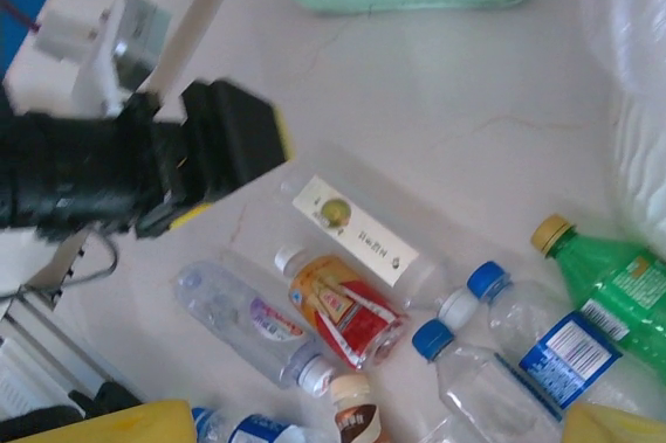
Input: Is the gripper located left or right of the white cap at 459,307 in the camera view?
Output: Left
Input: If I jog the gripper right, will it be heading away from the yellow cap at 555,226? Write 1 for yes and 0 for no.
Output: 0
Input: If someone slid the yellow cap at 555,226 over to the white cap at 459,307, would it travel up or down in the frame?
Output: Down
